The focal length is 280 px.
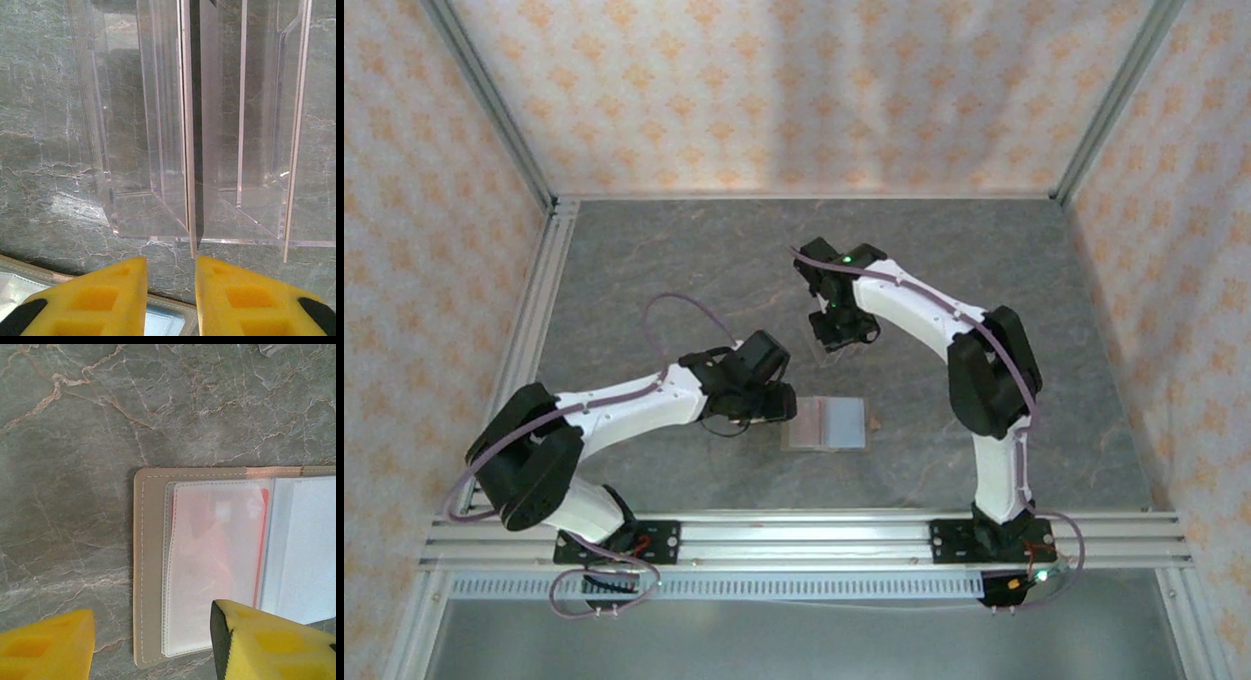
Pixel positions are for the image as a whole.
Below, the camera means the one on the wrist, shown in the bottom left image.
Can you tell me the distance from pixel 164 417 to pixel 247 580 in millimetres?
97

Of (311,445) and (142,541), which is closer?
(142,541)

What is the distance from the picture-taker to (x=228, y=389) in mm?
138

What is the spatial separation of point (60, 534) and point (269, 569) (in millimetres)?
114

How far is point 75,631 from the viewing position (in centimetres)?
7.2

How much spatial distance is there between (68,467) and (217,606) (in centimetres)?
8.1

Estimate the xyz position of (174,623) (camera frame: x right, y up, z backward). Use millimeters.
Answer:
(3, -58, -142)

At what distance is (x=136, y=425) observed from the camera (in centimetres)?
12.3

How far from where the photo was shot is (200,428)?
0.446 feet

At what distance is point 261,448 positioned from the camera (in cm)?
15.3

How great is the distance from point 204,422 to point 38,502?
86 mm

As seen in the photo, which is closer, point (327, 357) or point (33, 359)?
point (33, 359)

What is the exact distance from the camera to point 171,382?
126 mm

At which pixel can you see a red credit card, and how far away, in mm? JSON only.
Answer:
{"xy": [222, 547], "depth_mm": 143}

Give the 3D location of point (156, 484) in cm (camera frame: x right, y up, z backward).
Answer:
(-0.5, 1.2, -12.7)

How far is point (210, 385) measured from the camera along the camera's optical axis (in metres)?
0.134

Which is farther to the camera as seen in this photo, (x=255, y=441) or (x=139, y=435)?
(x=255, y=441)

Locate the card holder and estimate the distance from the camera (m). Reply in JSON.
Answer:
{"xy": [150, 574], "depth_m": 0.134}

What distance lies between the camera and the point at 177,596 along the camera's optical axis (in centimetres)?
14.0
